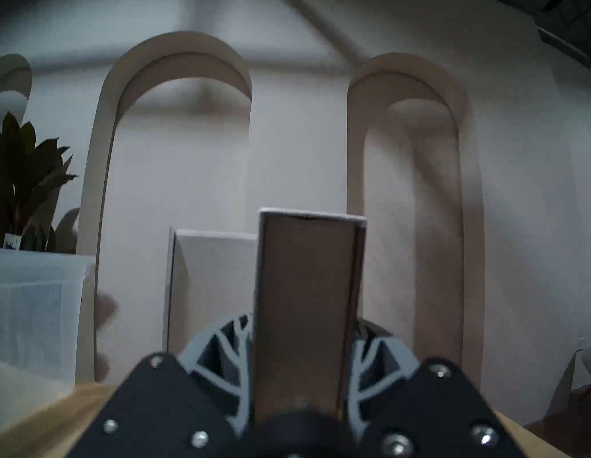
[request] What distance separates the point at <328, 152> from the point at <209, 72>, in m? No need to be exact.
[reply] around 0.9 m
[request] How far does the camera sit from the point at <110, 6>, in m? No need to be exact.
[reply] around 1.3 m
[request] If I'm looking through this camera, how far away is the point at <382, 65>, in m? No need to be exact.
[reply] around 1.6 m
[request] Depth to the point at <328, 152>, please. [m] No need to be exact.
[reply] around 1.4 m
[request] Say the depth of the point at <209, 72>. [m] No need to be exact.
[reply] around 1.6 m
[request] Depth estimate for the point at <222, 178>, please. [m] No need to be exact.
[reply] around 1.5 m
